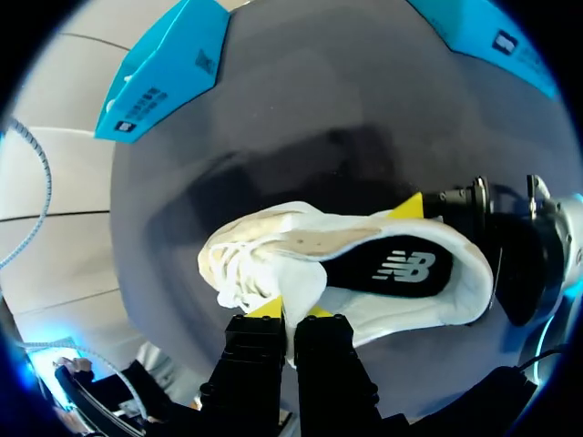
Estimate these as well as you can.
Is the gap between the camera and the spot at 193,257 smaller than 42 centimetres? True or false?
True
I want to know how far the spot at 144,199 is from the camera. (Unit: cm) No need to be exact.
36 centimetres
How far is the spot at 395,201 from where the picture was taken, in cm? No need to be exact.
18 centimetres
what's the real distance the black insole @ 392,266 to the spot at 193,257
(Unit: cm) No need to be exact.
29 centimetres
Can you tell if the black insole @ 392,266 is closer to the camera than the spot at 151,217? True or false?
True
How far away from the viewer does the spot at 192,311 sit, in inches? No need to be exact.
12 inches
